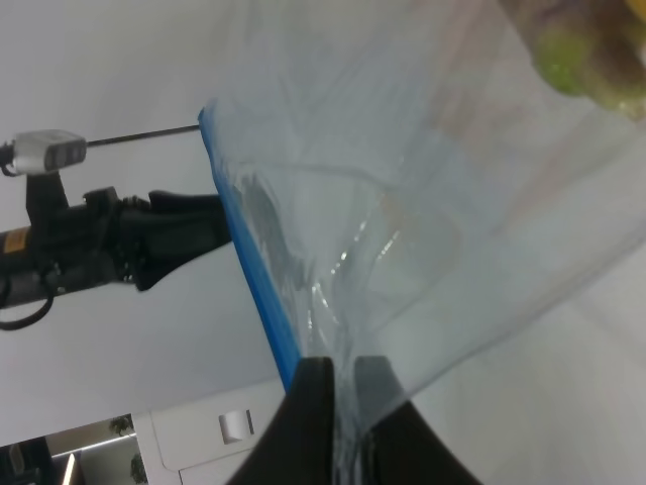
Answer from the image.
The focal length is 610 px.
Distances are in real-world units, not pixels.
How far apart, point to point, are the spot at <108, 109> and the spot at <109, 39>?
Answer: 7.7 centimeters
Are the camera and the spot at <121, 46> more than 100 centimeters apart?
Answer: no
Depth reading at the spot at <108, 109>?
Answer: 64.6 centimeters
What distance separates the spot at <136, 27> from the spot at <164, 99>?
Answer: 7.7 centimeters
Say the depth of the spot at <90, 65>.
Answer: 61.2 centimeters
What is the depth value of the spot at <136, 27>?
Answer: 59.5 centimeters
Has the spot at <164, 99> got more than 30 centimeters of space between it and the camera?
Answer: yes
